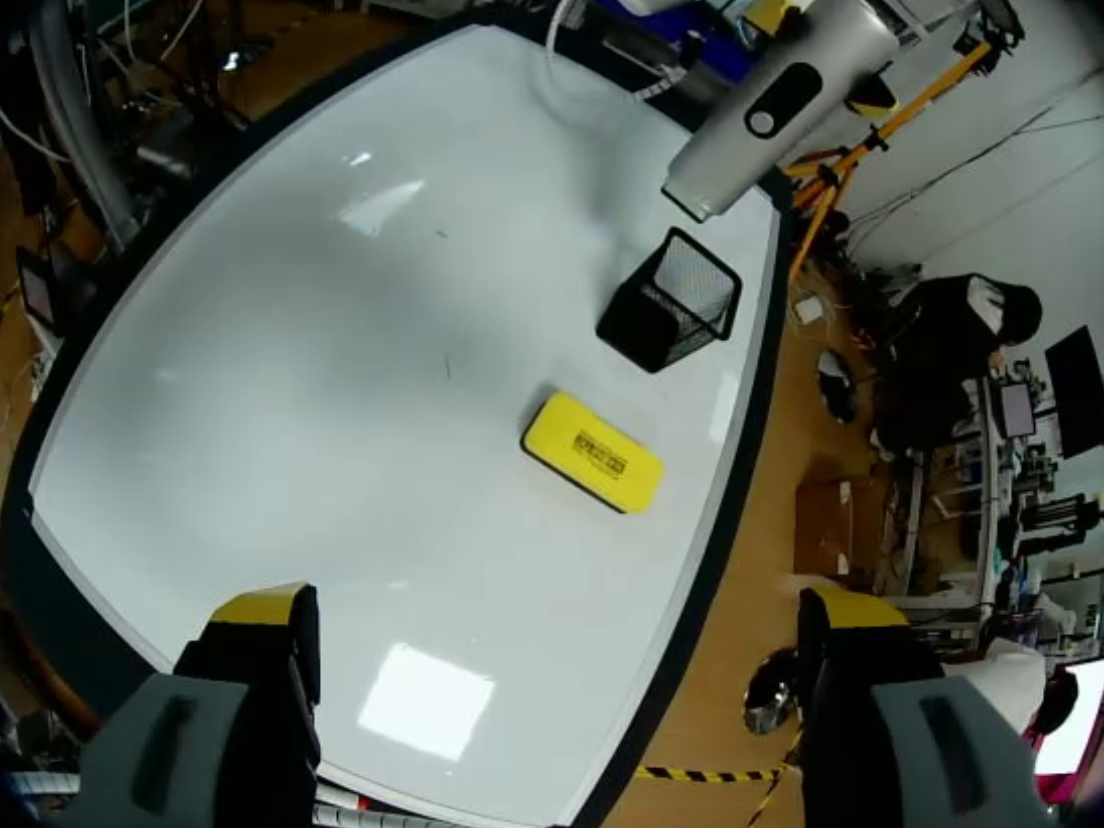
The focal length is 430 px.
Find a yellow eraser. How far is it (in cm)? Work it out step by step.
Location: (569, 436)
Edges: (536, 415), (654, 492)
Span in pixels = √((654 - 536)² + (492 - 415)²) = 141 px
Actual span ≈ 11.1 cm
Depth = focal length × actual span / span in pixels = 430 × 11.1 / 141 = 33.9 cm
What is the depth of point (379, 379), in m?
0.298
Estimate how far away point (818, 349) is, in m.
1.757
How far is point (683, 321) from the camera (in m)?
0.332
